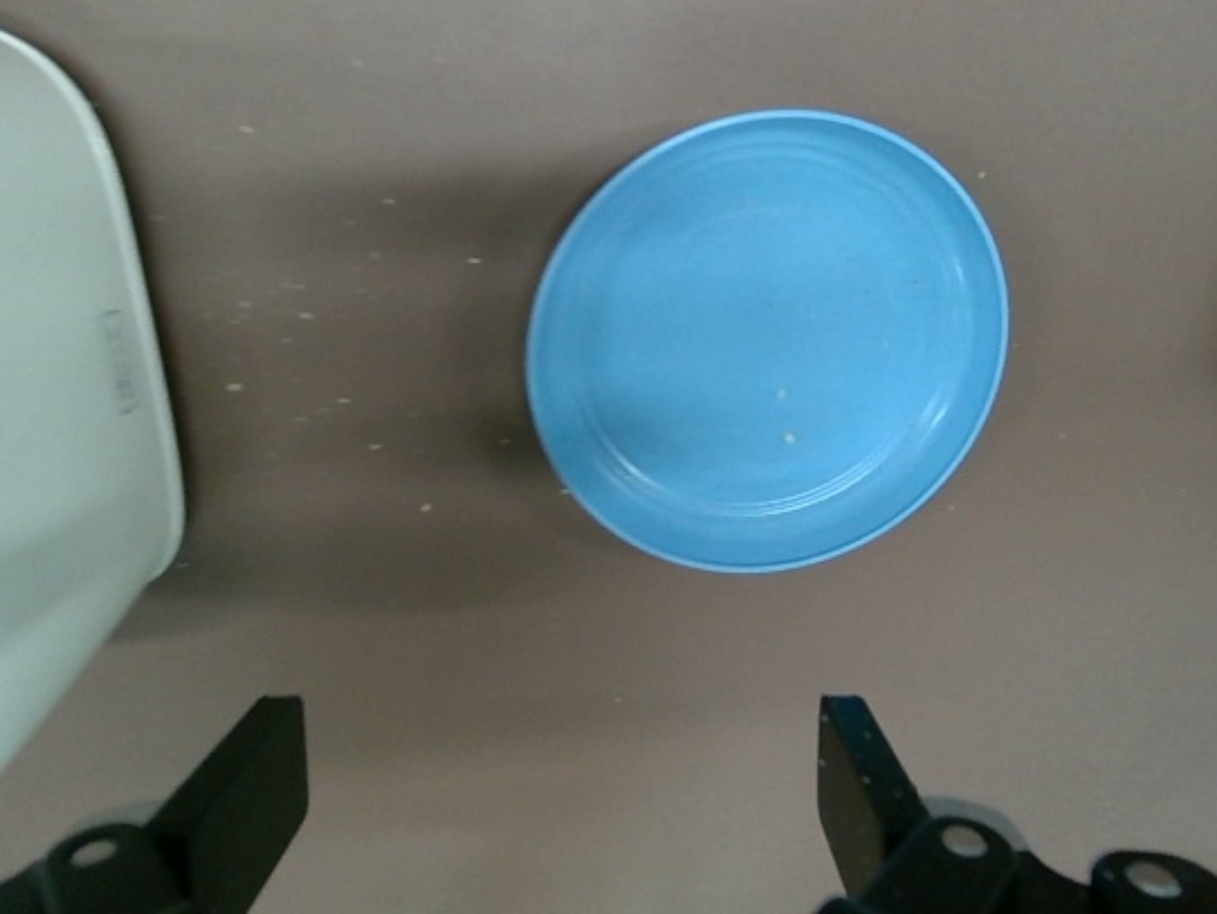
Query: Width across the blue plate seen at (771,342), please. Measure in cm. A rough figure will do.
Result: 20
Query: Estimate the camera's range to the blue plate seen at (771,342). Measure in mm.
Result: 375
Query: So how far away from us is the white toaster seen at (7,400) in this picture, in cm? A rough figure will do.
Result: 25
